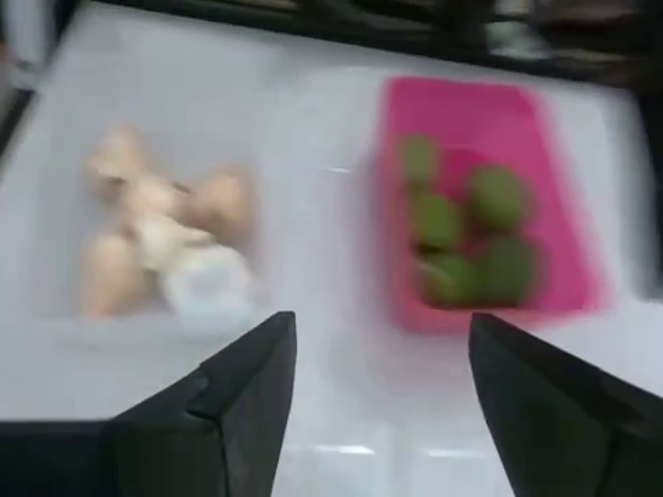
3D dist the spot at pixel (304, 267) to the spot at pixel (513, 329): 22.9 centimetres.
closer to camera (the spot at pixel (513, 329) vs the spot at pixel (537, 29)): The spot at pixel (513, 329).
farther from viewpoint the spot at pixel (241, 26) vs the spot at pixel (178, 406): The spot at pixel (241, 26).
the spot at pixel (304, 267) depth estimate: 31.5 centimetres.
Distance (the spot at pixel (241, 26), the spot at pixel (296, 83)): 8.5 centimetres.
